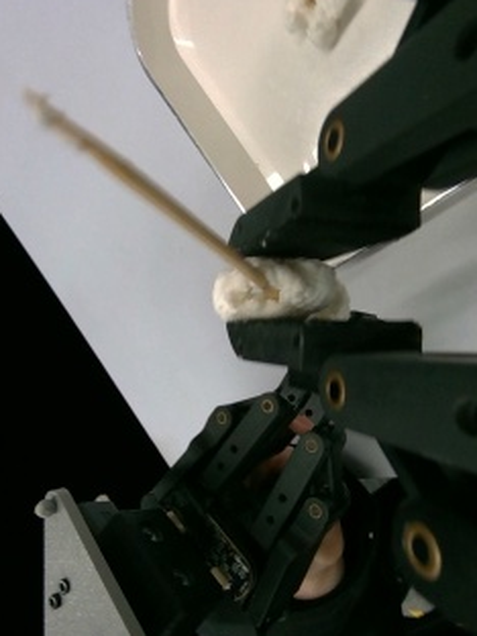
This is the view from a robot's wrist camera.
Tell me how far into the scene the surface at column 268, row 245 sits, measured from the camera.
about 8.8 cm
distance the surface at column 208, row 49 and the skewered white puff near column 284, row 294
about 15.6 cm
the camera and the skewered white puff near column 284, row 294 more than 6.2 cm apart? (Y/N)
Y
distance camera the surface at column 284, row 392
about 16.8 cm
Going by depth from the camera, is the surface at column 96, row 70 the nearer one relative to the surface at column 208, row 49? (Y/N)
N
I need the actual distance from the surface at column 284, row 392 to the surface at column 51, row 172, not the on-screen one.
about 29.3 cm
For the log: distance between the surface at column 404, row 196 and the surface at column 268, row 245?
about 2.6 cm
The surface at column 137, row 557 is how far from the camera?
about 14.2 cm
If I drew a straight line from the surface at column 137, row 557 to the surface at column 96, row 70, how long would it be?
about 25.7 cm
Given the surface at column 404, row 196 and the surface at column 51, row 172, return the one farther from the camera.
the surface at column 51, row 172
